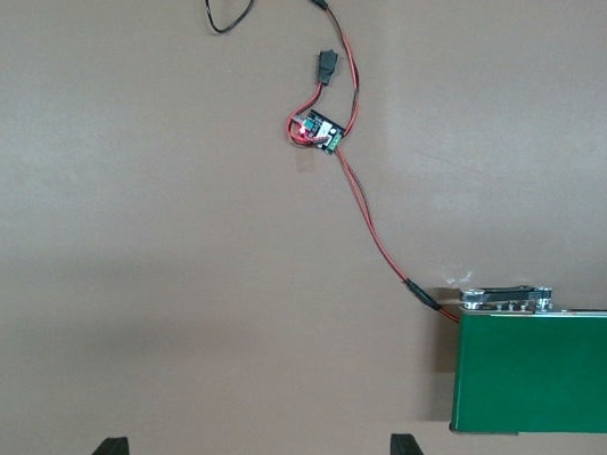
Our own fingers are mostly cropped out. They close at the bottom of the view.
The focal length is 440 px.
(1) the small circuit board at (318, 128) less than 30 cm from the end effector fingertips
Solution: no
